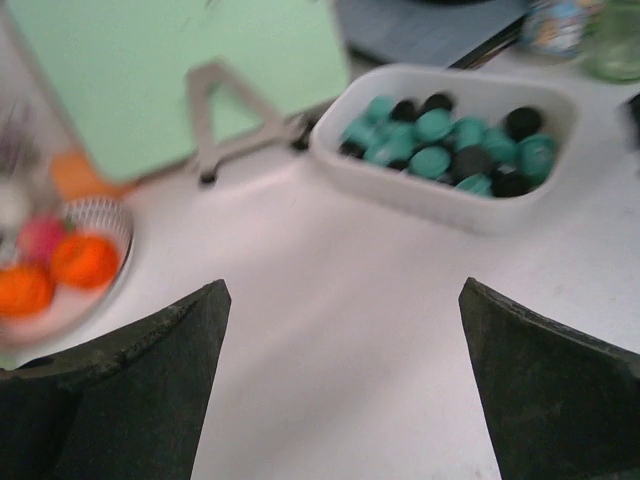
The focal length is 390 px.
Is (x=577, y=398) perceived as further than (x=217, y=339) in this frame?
No

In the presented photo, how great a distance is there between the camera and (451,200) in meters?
0.341

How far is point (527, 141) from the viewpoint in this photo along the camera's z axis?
1.262ft

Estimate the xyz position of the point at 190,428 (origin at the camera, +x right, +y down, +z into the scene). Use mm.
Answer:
(-36, 52, 108)

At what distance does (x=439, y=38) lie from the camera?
503 millimetres

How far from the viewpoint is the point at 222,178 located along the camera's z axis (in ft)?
1.720

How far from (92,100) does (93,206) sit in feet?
0.434

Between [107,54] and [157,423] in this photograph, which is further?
[107,54]

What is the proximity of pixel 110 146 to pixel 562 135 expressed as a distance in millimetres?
504

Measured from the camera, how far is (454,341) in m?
0.323

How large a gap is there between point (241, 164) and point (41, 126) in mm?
269

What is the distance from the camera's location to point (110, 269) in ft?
1.458

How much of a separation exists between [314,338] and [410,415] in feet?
0.347

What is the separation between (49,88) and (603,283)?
61.2 cm

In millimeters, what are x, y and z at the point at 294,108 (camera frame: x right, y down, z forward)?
(-32, -163, 477)

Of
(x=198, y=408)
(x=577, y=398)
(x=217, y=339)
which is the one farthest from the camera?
(x=217, y=339)

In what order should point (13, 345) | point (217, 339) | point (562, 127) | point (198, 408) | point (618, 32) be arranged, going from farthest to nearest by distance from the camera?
point (13, 345) > point (618, 32) > point (562, 127) > point (217, 339) > point (198, 408)

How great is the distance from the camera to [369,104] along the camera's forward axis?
1.566ft

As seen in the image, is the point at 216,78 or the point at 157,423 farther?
the point at 216,78

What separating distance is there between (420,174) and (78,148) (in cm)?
42.4

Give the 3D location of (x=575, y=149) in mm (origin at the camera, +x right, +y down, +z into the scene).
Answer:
(266, -96, 404)

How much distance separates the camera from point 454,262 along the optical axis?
364mm

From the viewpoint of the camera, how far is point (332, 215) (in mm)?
437
